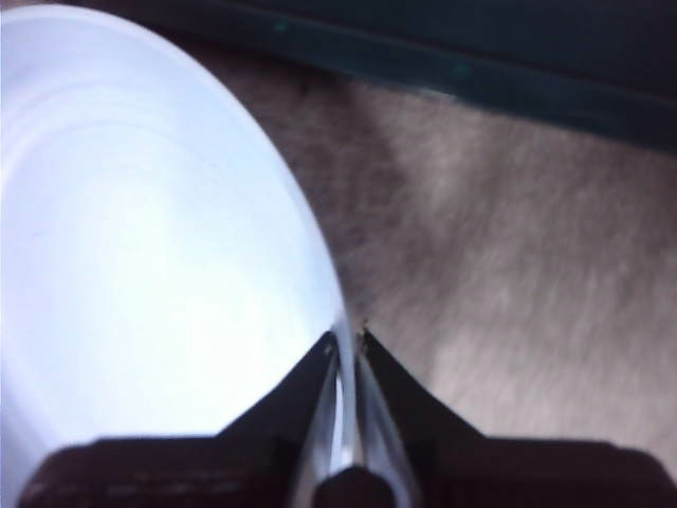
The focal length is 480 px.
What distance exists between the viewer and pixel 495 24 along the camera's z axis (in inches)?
3.96

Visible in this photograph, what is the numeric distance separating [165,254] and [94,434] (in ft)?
0.28

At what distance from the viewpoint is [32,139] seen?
15.9 cm

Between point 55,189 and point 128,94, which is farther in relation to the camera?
point 55,189

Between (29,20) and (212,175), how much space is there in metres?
0.07

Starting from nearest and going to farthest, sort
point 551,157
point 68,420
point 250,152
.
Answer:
1. point 551,157
2. point 250,152
3. point 68,420

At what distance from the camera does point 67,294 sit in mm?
175

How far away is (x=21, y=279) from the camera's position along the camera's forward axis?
0.18m

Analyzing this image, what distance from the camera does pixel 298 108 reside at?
124 mm

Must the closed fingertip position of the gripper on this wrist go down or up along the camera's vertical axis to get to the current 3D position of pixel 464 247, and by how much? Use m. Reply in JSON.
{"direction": "up", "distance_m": 0.031}

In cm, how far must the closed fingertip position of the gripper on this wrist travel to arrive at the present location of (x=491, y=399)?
3.8

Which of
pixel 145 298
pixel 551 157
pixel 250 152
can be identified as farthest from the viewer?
pixel 145 298

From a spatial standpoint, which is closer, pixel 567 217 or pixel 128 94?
pixel 567 217

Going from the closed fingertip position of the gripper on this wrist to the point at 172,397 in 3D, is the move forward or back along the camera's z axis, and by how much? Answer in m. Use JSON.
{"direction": "forward", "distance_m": 0.044}

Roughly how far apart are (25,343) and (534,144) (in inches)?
7.69

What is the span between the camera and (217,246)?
5.79 inches

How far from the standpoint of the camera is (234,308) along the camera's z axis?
150 millimetres

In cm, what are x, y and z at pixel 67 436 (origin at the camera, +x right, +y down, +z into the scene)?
(-11.1, 7.3, 19.0)

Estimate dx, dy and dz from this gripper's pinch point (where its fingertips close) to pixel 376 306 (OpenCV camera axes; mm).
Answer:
(7, -15, 7)

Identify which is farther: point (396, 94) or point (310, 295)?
point (310, 295)

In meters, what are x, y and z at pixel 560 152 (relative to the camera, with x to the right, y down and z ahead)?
(0.047, -0.022, 0.106)

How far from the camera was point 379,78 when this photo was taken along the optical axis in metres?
0.11

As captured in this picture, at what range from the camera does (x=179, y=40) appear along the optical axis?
131 mm

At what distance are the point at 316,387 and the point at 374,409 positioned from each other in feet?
0.04

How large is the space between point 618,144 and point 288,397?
8.6 centimetres

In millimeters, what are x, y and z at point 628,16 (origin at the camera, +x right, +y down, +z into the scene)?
(55, -46, 93)
